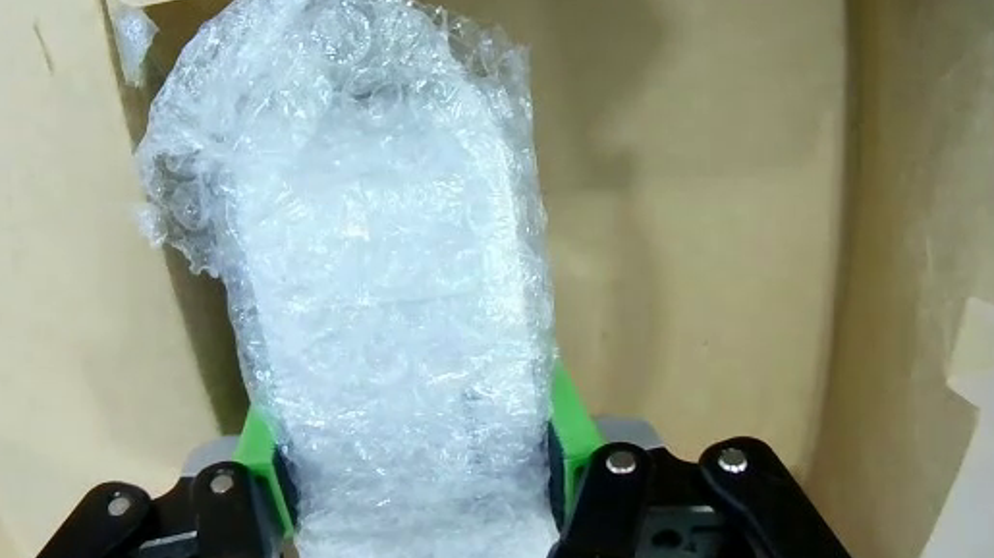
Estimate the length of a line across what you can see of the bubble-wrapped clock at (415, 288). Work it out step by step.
True size: about 5.4 cm
Edge pixels: (231, 309), (547, 274)
Size in the image = sqrt((547 - 231)^2 + (309 - 274)^2) = 318 px
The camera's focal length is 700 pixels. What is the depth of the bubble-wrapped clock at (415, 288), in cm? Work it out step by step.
Depth = focal length * true size / size in the image = 700 * 5.4 / 318 = 11.9 cm
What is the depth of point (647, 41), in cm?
19.3
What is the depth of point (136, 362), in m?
0.143
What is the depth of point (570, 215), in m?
0.212
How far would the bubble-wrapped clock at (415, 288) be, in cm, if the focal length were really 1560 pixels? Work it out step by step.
Depth = focal length * true size / size in the image = 1560 * 5.4 / 318 = 26.5 cm
